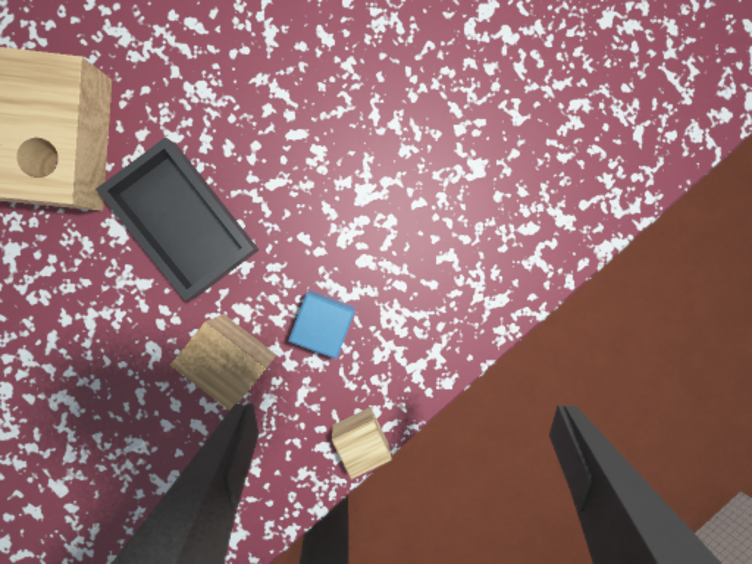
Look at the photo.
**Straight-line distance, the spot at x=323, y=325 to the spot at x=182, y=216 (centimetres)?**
10.7 cm.

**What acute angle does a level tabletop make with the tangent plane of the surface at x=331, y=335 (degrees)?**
0 deg.

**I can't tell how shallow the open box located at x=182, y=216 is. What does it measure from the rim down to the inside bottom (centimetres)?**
1.4 cm.

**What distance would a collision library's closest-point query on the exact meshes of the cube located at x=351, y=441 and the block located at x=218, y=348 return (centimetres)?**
5.5 cm.

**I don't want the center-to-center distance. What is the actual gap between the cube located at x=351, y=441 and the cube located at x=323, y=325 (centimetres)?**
4.1 cm.

